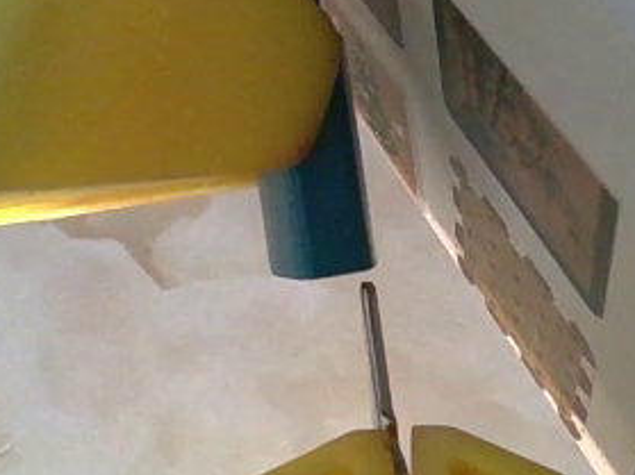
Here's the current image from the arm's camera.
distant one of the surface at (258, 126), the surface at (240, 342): the surface at (240, 342)
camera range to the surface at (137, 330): 17 cm
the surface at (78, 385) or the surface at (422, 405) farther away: the surface at (78, 385)
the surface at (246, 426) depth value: 16 cm
